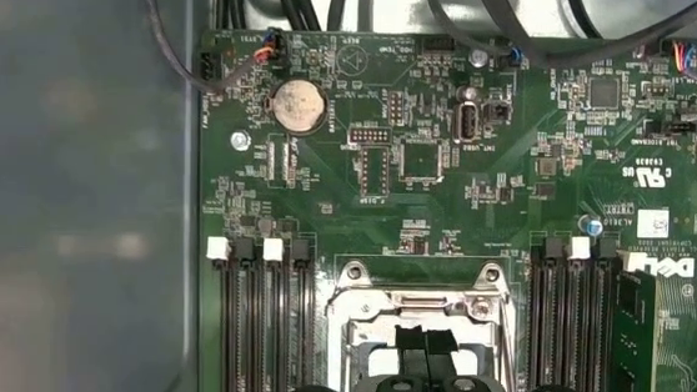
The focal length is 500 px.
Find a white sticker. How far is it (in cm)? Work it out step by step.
Pixel: (653, 220)
Endpoints: (637, 224), (668, 224)
Size in the image = 668 - 637 = 31 px
Real size ≈ 1.3 cm
Depth = focal length · real size / size in the image = 500 · 1.3 / 31 = 21.0 cm
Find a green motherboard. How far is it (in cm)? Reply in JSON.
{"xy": [556, 216], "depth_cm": 20.3}
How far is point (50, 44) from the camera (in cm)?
11.3
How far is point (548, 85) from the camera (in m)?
0.202
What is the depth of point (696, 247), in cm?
20.5
